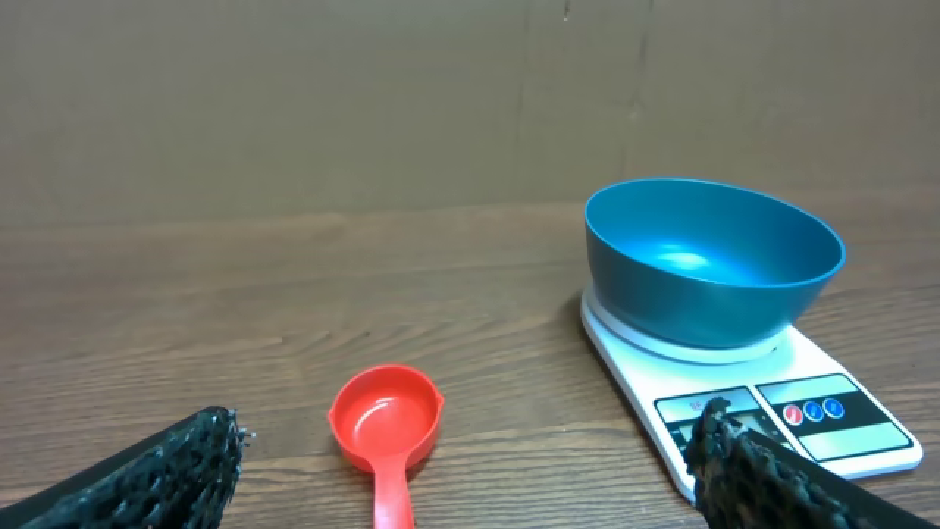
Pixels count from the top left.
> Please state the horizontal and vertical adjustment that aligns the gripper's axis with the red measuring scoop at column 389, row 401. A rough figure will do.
5 centimeters left, 14 centimeters down
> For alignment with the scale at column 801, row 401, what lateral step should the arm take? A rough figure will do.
21 centimeters right
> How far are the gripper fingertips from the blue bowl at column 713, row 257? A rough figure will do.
37 centimeters
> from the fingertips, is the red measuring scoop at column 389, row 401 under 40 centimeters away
Yes
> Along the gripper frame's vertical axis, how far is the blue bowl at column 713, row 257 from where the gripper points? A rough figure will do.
10 centimeters down
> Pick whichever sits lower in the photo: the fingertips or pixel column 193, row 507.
Pixel column 193, row 507
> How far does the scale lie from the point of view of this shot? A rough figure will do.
30 centimeters
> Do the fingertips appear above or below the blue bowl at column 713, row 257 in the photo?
Below
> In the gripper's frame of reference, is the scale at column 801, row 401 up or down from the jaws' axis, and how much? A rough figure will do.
14 centimeters down
